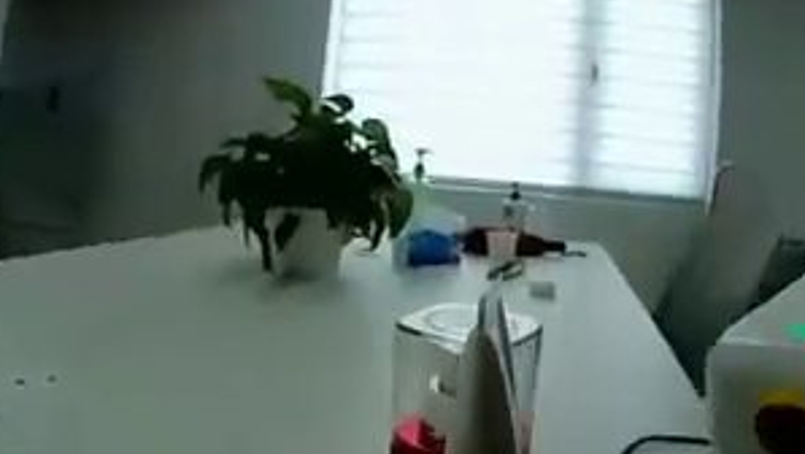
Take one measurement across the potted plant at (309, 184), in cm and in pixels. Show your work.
Actual size ≈ 32.3 cm
Opposite edges: (244, 135), (382, 239)
Apparent size = √((382 − 244)² + (239 − 135)²) = 173 px
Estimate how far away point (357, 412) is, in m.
0.47
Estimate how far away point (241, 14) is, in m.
2.56
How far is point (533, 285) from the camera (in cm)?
103.6
